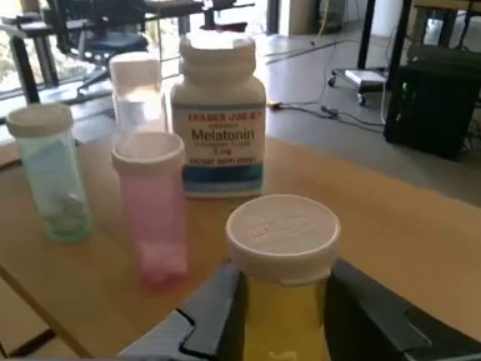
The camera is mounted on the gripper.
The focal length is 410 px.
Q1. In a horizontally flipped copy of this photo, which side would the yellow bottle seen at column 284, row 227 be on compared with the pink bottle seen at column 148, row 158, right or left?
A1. left

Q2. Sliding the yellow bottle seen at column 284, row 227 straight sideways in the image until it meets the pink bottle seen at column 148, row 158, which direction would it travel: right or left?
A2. left

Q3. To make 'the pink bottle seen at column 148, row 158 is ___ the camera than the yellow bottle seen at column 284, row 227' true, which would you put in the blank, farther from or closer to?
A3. farther from

